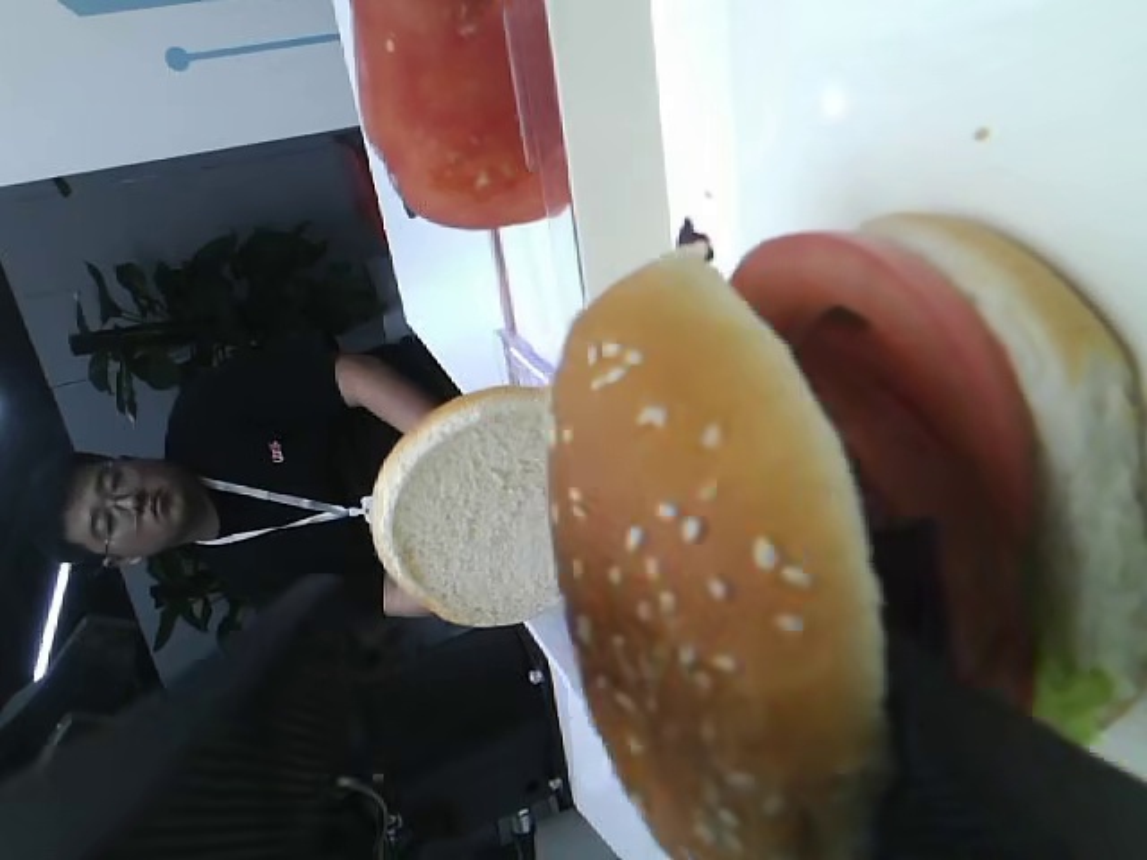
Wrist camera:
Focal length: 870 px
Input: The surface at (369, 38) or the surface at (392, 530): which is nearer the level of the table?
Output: The surface at (369, 38).
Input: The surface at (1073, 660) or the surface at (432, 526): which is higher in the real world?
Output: The surface at (432, 526).
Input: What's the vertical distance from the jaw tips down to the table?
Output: Approx. 0.078 m.
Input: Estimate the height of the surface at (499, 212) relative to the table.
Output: Approx. 0.035 m.
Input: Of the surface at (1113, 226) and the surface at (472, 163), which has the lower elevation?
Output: The surface at (1113, 226).
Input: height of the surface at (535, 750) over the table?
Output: Approx. 0.042 m.
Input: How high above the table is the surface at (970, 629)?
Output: Approx. 0.030 m.
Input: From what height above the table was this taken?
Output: Approx. 0.103 m.
